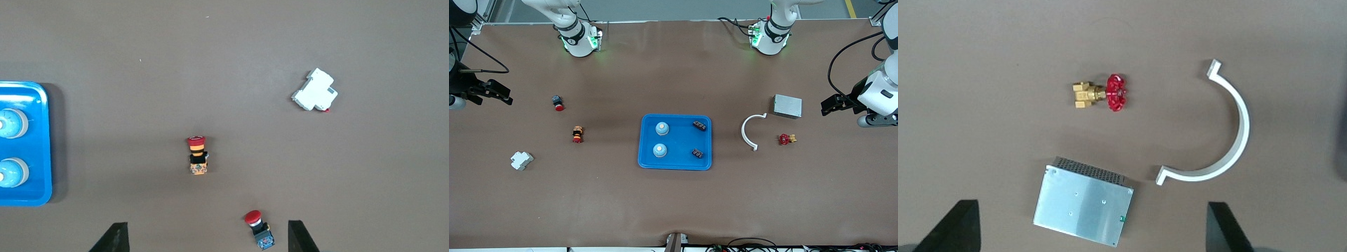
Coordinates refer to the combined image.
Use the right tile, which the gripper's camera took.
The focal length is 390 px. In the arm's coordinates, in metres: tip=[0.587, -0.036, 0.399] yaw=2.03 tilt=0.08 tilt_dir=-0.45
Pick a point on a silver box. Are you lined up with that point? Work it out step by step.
Silver box: pixel (1082, 204)
Where the gripper would land: (1126, 82)
Gap right in the picture ≈ -0.065 m
Gap up in the picture ≈ -0.174 m
Picture right, in the arm's axes = (cos(yaw), sin(yaw)) = (cos(2.03), sin(2.03)) = (-0.443, 0.896)
Picture up, in the arm's axes = (-sin(yaw), cos(yaw)) = (-0.896, -0.443)
Move = gap right × picture right + gap up × picture up = -0.065 × (-0.443, 0.896) + (-0.174) × (-0.896, -0.443) = (0.185, 0.019) m
Goal = tip + move = (0.587, -0.036) + (0.185, 0.019) = (0.772, -0.017) m
Distance to move = √(0.185² + 0.019²) = 0.186 m
Lined up (within 0.02 m)? 0.186 ≥ 0.02, so no
